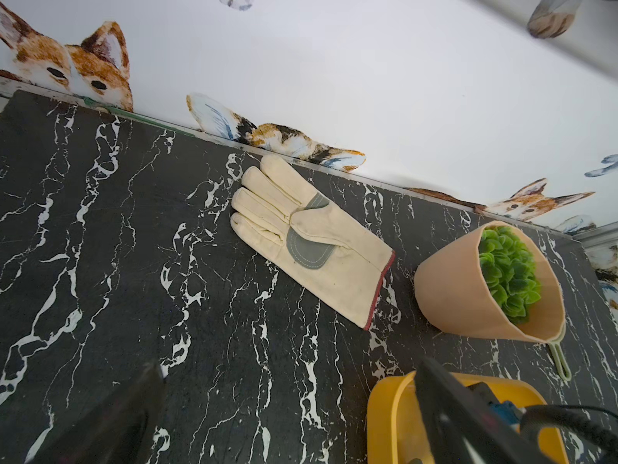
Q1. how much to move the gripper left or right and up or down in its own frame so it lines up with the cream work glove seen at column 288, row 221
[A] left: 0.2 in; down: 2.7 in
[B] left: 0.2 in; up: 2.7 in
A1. A

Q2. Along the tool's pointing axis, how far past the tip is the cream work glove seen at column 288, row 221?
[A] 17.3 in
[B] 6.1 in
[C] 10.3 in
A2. C

